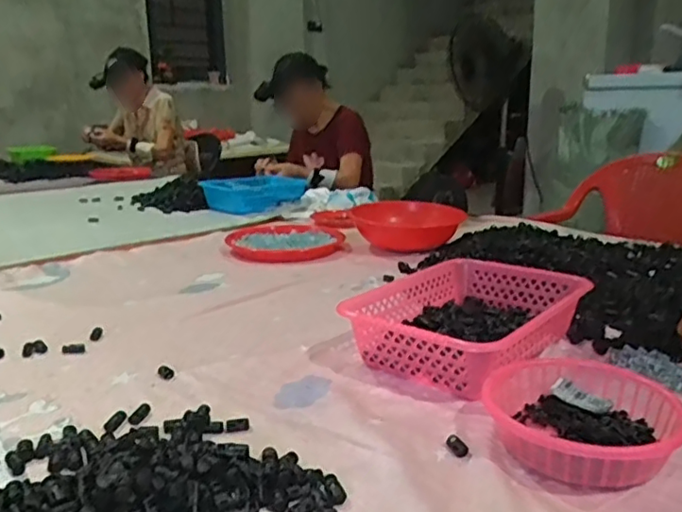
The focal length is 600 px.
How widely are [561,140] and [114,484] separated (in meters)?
2.068

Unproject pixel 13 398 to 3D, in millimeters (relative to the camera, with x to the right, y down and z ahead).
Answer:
(-354, 154, 652)

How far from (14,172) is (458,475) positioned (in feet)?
7.204

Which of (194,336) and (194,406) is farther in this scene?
(194,336)

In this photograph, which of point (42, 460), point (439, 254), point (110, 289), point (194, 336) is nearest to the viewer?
point (42, 460)

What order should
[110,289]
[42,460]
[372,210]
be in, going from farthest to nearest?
[372,210], [110,289], [42,460]

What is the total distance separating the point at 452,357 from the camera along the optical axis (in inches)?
24.24

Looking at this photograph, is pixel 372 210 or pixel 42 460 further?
pixel 372 210

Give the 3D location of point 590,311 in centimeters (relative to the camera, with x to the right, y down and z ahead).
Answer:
(35.3, 7.8, 85.1)

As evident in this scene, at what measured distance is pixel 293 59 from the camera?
1804 millimetres

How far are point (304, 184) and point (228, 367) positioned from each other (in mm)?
1082

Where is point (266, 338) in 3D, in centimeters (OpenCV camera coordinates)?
(-9.8, 10.9, 79.6)

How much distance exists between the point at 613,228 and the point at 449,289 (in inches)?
41.53

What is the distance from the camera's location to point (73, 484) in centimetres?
45.5

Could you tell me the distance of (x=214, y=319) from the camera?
34.61 inches

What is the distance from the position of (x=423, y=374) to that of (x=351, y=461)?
164mm

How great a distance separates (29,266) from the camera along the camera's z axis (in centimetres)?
108.5

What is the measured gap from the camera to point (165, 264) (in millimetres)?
1133

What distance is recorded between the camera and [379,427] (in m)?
0.577

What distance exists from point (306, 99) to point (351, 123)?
15.7 cm

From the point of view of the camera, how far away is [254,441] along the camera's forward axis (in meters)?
0.566

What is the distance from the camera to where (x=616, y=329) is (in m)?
0.787

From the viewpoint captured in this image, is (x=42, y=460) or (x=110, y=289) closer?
(x=42, y=460)
